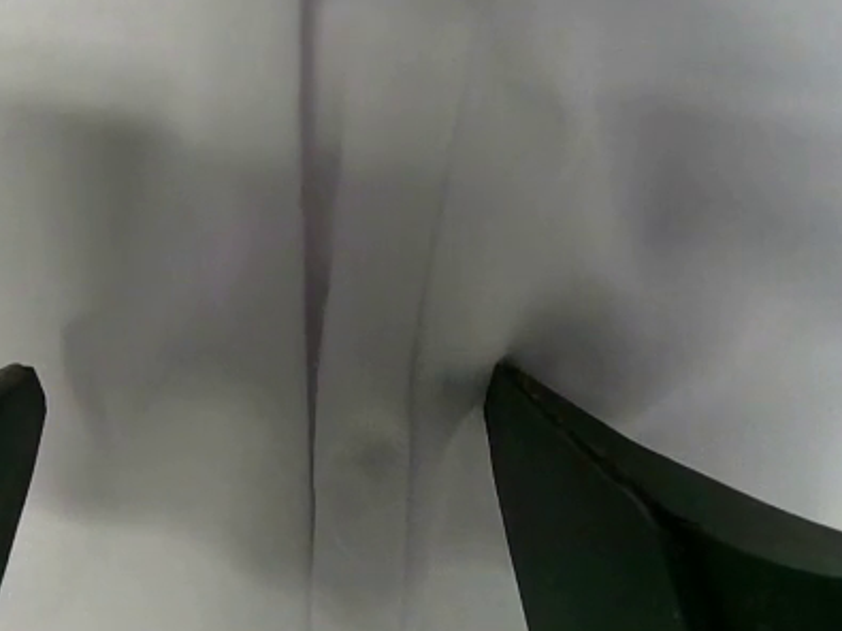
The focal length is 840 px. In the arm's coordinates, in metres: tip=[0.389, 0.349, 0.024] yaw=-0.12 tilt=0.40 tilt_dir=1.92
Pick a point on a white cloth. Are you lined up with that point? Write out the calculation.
White cloth: at (320, 156)
Going straight down, the gripper lands at: (268, 376)
Error right in the picture ≈ 0.009 m
Error up in the picture ≈ 0.043 m
Picture right, in the arm's axes = (cos(yaw), sin(yaw)) = (cos(-0.12), sin(-0.12)) = (0.993, -0.120)
Picture up, in the arm's axes = (-sin(yaw), cos(yaw)) = (0.120, 0.993)
Move = error right × picture right + error up × picture up = 0.009 × (0.993, -0.120) + 0.043 × (0.120, 0.993) = (0.014, 0.042) m
New position = tip + move = (0.389, 0.349) + (0.014, 0.042) = (0.403, 0.391) m
Distance to move = √(0.014² + 0.042²) = 0.044 m
Lined up (within 0.02 m)? 0.044 ≥ 0.02, so no
